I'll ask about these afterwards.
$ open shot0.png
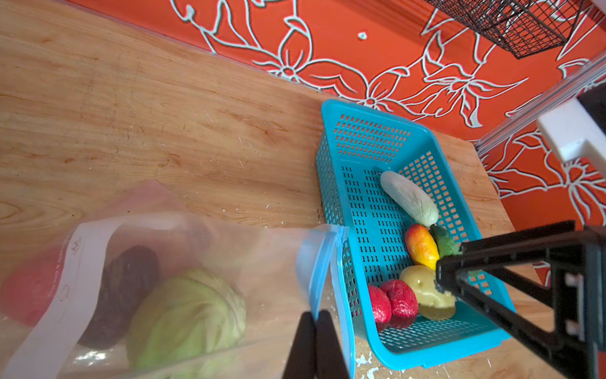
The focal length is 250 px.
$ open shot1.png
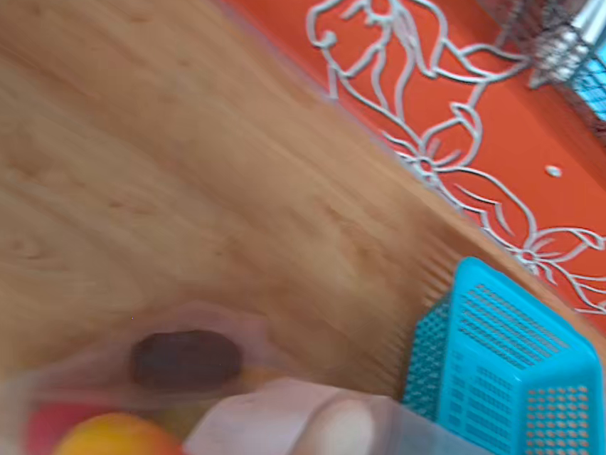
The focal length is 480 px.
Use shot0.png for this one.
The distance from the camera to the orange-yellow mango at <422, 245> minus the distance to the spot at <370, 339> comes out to 18 cm.
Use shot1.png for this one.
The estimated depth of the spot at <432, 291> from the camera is 61 cm.
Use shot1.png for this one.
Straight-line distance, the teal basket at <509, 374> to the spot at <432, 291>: 16 cm.
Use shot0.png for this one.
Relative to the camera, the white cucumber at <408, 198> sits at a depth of 47 cm.
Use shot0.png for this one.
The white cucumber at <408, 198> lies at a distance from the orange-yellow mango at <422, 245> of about 8 cm.
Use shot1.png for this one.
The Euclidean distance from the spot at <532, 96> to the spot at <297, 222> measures 32 cm.
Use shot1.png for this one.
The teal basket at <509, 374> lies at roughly 61 cm from the camera.
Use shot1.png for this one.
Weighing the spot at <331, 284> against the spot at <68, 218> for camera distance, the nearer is the spot at <68, 218>.
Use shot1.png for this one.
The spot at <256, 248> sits 51 cm from the camera.
